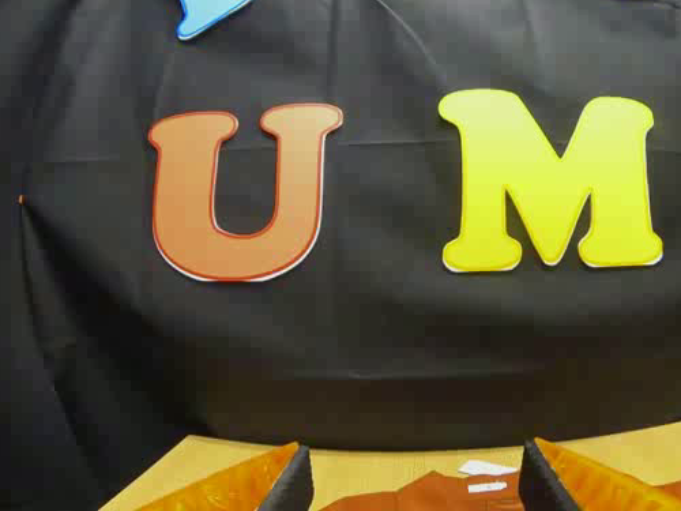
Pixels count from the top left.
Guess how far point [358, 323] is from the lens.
0.589 m
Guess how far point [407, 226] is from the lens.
0.583 m
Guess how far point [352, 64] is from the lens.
0.616 m
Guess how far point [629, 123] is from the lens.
0.534 m
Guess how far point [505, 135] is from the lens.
0.566 m
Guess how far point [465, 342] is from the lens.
0.568 m
